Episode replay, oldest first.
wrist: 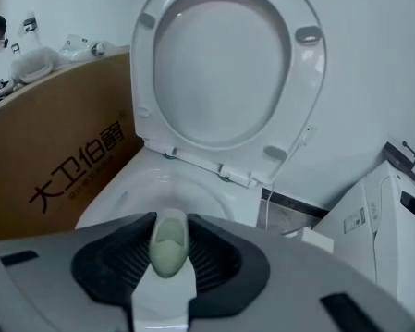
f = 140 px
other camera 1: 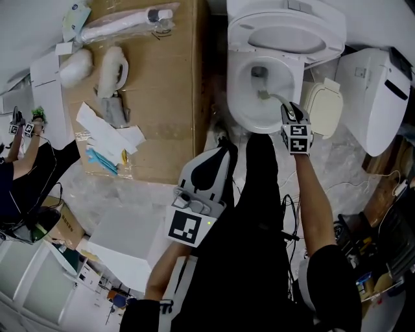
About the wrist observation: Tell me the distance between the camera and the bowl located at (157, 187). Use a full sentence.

Along the camera's viewing axis, the bowl located at (157, 187) is 0.343 m out.

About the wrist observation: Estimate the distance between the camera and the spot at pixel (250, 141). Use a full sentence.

The range from the camera to the spot at pixel (250, 141) is 0.271 m.

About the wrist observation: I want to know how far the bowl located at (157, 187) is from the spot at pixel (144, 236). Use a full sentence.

Taking depth into account, the bowl located at (157, 187) and the spot at pixel (144, 236) are 0.266 m apart.

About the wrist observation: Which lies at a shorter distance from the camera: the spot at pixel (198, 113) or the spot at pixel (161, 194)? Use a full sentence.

Comparing the spot at pixel (198, 113) with the spot at pixel (161, 194), the nearer to the camera is the spot at pixel (198, 113).

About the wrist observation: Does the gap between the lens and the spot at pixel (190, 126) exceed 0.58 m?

Nope

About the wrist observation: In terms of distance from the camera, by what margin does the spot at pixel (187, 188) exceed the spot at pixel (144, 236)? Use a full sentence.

Seen from the camera, the spot at pixel (187, 188) lies further off than the spot at pixel (144, 236) by about 0.259 m.

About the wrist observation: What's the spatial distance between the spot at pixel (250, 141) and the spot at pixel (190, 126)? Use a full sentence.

The vector from the spot at pixel (250, 141) to the spot at pixel (190, 126) has a length of 0.131 m.

